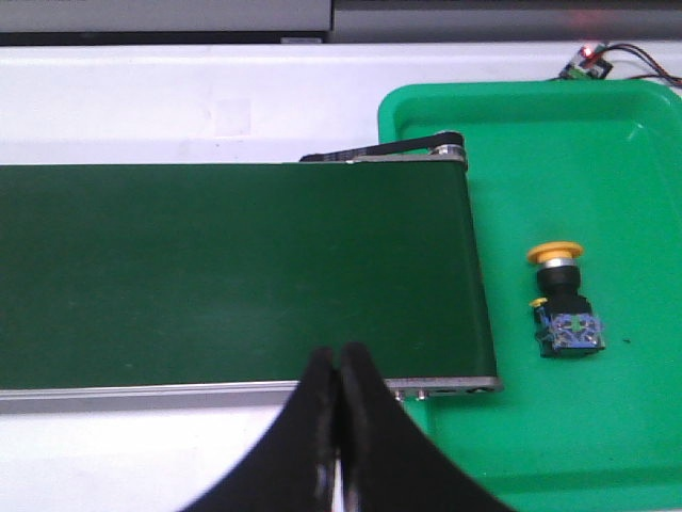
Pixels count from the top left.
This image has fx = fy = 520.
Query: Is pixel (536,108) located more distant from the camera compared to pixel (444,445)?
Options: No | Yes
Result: Yes
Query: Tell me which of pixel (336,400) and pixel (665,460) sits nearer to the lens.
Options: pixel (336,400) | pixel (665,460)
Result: pixel (336,400)
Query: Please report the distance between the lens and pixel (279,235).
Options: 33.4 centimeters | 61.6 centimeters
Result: 33.4 centimeters
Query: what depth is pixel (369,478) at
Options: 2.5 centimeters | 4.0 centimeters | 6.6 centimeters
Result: 6.6 centimeters
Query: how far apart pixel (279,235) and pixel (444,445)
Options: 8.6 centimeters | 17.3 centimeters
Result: 17.3 centimeters
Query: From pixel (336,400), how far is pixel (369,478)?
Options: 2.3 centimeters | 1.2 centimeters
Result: 2.3 centimeters
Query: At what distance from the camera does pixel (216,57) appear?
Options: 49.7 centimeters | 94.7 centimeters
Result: 49.7 centimeters
